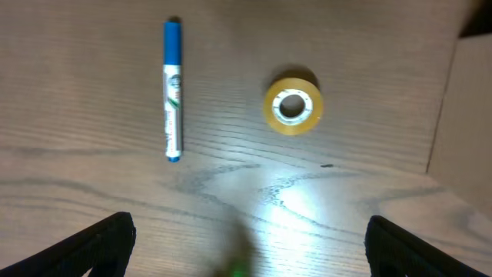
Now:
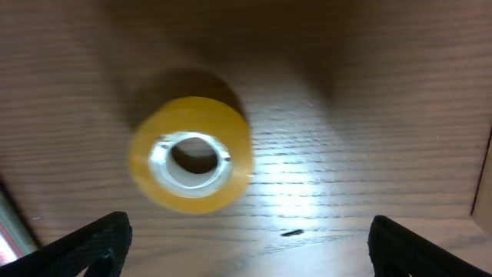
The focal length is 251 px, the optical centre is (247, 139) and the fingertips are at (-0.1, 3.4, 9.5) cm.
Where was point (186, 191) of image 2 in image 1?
[285, 122]
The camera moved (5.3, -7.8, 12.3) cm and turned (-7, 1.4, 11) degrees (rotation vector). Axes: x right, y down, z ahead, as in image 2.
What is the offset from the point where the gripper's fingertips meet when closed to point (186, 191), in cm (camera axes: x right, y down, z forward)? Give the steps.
Same point in image 1: (285, 122)
Lens distortion: small
With the camera's turn undone = (285, 122) rotated by (7, -1.4, -11) degrees = (272, 85)
Disparity in y = 85 - 191 = -106 px
Pixels from centre = 85 - 139 = -54 px
Depth = (focal length · move down - pixels from centre · move ahead) / disparity = (251 · (-7.8) - (-54) · 12.3) / (-106) = (-1957.8 - (-664.2)) / (-106) = -1293.6 / (-106) = 12.2 cm
Right of the camera = (x - centre x) · depth / focal length = (186 - 247) · 12.2 / 251 = -3.0 cm
Down from the camera = (y - centre y) · depth / focal length = (191 - 139) · 12.2 / 251 = 2.5 cm
From the fingertips = (right, down, depth) - fingertips = (-3.0, 2.5, 12.2) - (-0.1, 3.4, 9.5) = (-2.9, -0.9, 2.7) cm
Between the fingers? no
